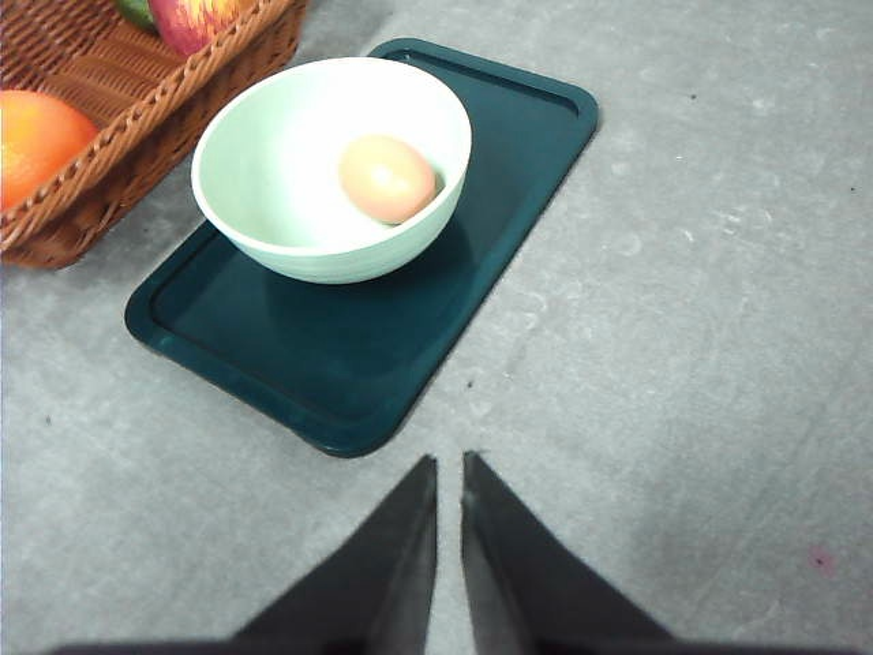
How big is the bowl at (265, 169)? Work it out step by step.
Real span ≈ 13.1 cm
Edges: (201, 138), (458, 195)
Span in pixels = √((458 - 201)² + (195 - 138)²) = 263 px
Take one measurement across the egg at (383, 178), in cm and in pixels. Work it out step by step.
Real span ≈ 4.1 cm
Edges: (357, 205), (413, 149)
Span in pixels = √((413 - 357)² + (205 - 149)²) = 79 px
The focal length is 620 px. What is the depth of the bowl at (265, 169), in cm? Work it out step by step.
Depth = focal length · real span / span in pixels = 620 · 13.1 / 263 = 30.9 cm
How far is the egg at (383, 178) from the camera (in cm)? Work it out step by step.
Depth = focal length · real span / span in pixels = 620 · 4.1 / 79 = 32.2 cm
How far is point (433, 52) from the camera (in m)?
0.417
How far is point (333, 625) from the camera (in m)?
0.069
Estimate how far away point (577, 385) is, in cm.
29.0
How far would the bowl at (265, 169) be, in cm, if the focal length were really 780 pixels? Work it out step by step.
Depth = focal length · real span / span in pixels = 780 · 13.1 / 263 = 38.9 cm
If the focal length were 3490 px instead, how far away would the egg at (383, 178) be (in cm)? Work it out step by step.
Depth = focal length · real span / span in pixels = 3490 · 4.1 / 79 = 181.1 cm
